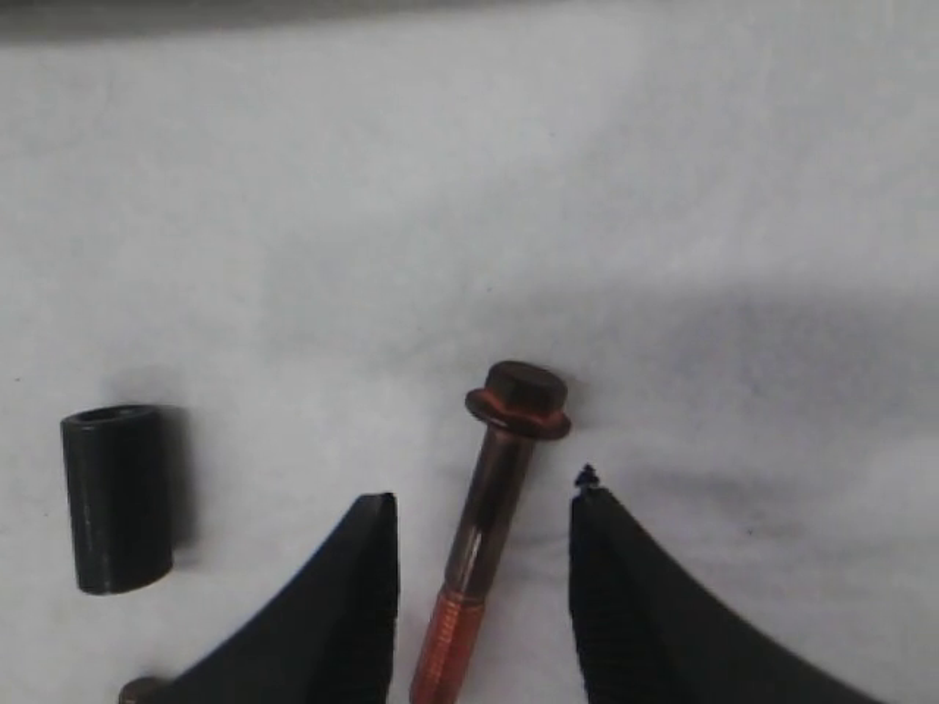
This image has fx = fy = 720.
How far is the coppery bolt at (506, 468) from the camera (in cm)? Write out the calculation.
Real span ≈ 6.2 cm
Edge pixels: (471, 656), (527, 363)
Span in the image = √((527 - 471)² + (656 - 363)²) = 298 px
Distance = focal length · real span / span in the image = 720 · 6.2 / 298 = 15.0 cm
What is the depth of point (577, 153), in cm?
14.8
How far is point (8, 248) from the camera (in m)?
0.160
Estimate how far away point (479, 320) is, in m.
0.153
